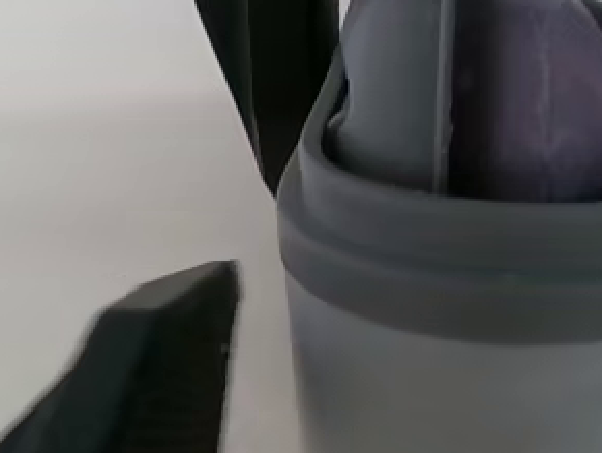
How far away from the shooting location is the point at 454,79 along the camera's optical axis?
0.08 metres

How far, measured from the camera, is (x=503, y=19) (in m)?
0.08

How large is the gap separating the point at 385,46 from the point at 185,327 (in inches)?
1.32

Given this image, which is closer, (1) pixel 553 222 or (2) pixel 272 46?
(1) pixel 553 222

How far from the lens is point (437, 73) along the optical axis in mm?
74

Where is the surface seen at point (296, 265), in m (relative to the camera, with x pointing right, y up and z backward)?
(0.000, -0.004, -0.077)

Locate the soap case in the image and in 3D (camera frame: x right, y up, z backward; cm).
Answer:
(487,433), at (1.8, -2.0, -7.5)

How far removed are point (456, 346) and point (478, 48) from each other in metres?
0.03

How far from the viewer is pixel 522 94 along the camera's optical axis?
0.241 feet

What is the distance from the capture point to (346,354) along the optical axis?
7.8 centimetres

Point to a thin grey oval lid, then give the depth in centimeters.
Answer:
(402, 58), 7.6 centimeters

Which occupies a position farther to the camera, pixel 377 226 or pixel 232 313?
pixel 232 313

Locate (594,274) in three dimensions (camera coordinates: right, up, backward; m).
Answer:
(0.025, -0.004, -0.067)

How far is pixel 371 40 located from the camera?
0.256 ft

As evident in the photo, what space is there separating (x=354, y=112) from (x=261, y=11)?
0.03 meters

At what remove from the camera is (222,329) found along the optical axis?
0.301 ft

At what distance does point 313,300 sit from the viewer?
0.08 m
